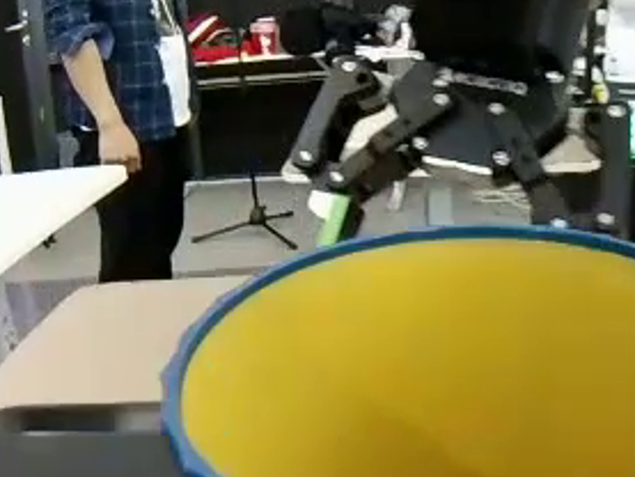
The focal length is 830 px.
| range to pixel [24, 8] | 475 cm |
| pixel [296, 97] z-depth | 431 cm |
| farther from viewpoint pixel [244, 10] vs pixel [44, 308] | pixel [244, 10] |
